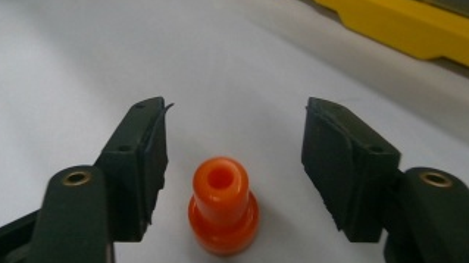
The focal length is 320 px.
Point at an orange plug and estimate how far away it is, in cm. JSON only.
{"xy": [224, 216], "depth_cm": 10.3}
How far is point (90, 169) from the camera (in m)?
0.07
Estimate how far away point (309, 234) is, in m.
0.12
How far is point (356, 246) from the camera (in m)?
0.12
